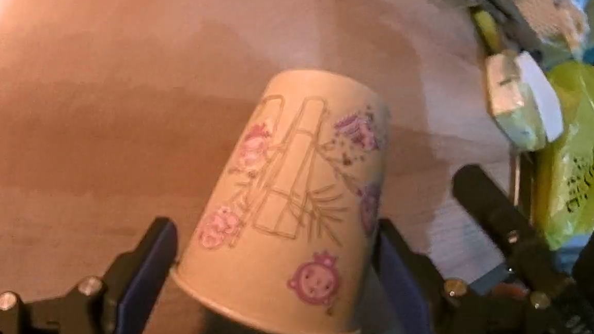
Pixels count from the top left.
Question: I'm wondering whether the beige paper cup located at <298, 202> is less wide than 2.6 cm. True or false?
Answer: False

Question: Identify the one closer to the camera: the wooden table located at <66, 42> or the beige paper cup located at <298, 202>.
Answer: beige paper cup

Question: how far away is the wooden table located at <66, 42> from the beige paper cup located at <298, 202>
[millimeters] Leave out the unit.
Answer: 124

